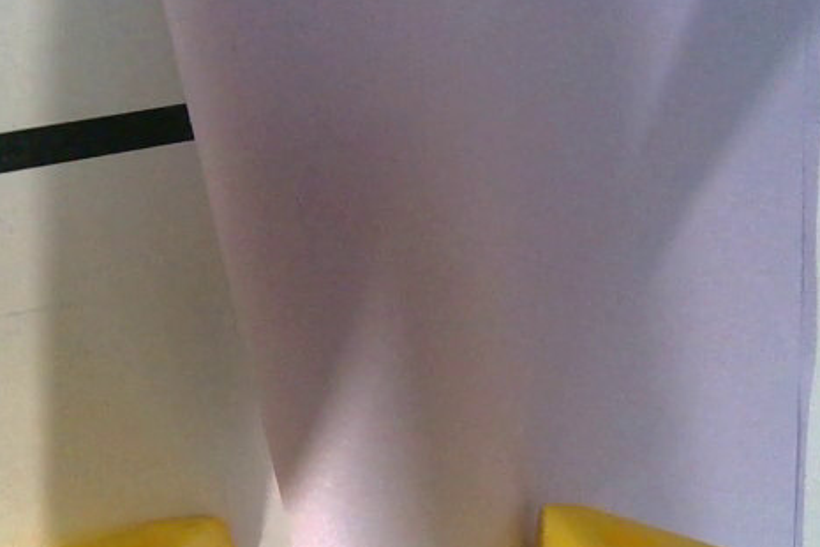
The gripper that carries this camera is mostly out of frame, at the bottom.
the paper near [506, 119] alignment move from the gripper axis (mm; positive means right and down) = 16, -53
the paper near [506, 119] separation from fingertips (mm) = 57
